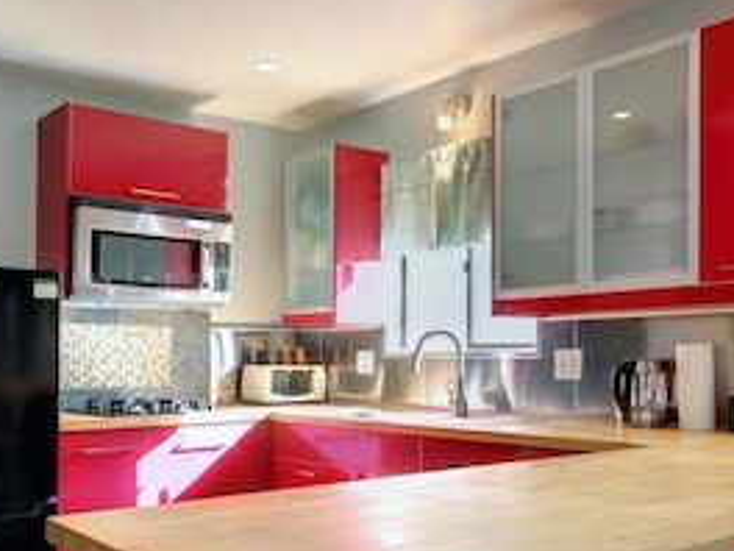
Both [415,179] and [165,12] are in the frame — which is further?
[415,179]

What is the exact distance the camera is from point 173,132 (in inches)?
146

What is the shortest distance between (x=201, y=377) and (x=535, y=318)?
1.66 metres

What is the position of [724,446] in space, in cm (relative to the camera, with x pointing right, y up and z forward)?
(93, -46, 228)

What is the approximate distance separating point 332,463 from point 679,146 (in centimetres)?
165

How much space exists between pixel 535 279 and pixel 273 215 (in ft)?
5.88

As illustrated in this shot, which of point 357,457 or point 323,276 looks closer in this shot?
point 357,457

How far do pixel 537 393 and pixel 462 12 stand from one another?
146 centimetres

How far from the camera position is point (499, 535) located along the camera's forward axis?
1.09 metres

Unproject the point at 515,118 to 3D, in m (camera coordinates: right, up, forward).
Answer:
(0.52, 0.56, 3.19)

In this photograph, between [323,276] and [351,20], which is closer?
[351,20]

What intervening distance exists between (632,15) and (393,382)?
1832 millimetres

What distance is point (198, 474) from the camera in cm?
327

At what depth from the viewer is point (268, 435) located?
3530mm

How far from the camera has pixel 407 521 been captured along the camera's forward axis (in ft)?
3.82

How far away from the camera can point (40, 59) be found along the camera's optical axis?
11.2ft

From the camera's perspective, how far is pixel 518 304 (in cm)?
315

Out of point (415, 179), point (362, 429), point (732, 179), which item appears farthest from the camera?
point (415, 179)

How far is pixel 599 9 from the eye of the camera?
313cm

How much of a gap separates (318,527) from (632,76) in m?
2.19

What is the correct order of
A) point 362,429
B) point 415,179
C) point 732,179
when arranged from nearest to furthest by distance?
point 732,179, point 362,429, point 415,179

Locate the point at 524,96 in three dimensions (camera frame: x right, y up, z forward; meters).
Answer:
(0.55, 0.63, 3.16)

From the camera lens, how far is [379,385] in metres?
4.06
